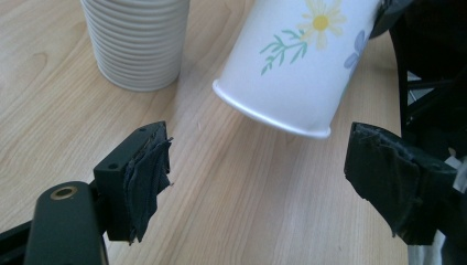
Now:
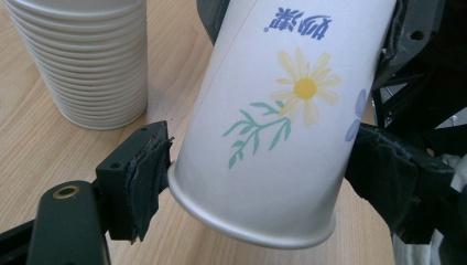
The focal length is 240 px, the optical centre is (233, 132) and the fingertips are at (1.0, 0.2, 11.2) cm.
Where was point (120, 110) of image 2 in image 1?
[155, 74]
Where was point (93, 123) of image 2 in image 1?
[129, 83]
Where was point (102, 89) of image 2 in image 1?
[144, 49]
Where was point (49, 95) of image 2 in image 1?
[91, 53]
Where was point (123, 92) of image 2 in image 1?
[162, 54]
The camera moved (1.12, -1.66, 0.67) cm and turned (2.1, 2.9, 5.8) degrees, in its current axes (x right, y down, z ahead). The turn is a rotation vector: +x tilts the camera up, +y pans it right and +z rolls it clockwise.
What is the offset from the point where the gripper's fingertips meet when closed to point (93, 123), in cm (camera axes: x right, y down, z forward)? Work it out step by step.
Same point in image 1: (129, 83)
Lens distortion: small
Corrected for the turn = (129, 83) rotated by (-2.1, -2.9, -5.8) degrees = (111, 103)
Shift in y = 103 - 123 = -20 px
Pixels from centre = 103 - 132 = -29 px
Depth = (focal length * move down - pixels from centre * move ahead) / shift = (240 * (-1.66) - (-29) * 0.67) / (-20) = (-398.4 - (-19.43)) / (-20) = -378.97 / (-20) = 18.9 cm
Right of the camera = (x - centre x) * depth / focal length = (93 - 233) * 18.9 / 240 = -11.0 cm
Down from the camera = (y - centre y) * depth / focal length = (123 - 132) * 18.9 / 240 = -0.7 cm
Offset = (right, down, depth) - fingertips = (-11.0, -0.7, 18.9) - (1.0, 0.2, 11.2) = (-12.0, -0.9, 7.7) cm
If I closed now, would that point be between the fingertips? no
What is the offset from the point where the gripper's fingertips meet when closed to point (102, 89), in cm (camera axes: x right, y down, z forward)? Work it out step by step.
Same point in image 1: (144, 49)
Lens distortion: small
Corrected for the turn = (144, 49) rotated by (-2.1, -2.9, -5.8) degrees = (123, 67)
Shift in y = 67 - 89 = -22 px
Pixels from centre = 67 - 132 = -65 px
Depth = (focal length * move down - pixels from centre * move ahead) / shift = (240 * (-1.66) - (-65) * 0.67) / (-22) = (-398.4 - (-43.55)) / (-22) = -354.85 / (-22) = 16.1 cm
Right of the camera = (x - centre x) * depth / focal length = (102 - 233) * 16.1 / 240 = -8.8 cm
Down from the camera = (y - centre y) * depth / focal length = (89 - 132) * 16.1 / 240 = -2.9 cm
Offset = (right, down, depth) - fingertips = (-8.8, -2.9, 16.1) - (1.0, 0.2, 11.2) = (-9.8, -3.1, 4.9) cm
If I closed now, would that point be between the fingertips? no
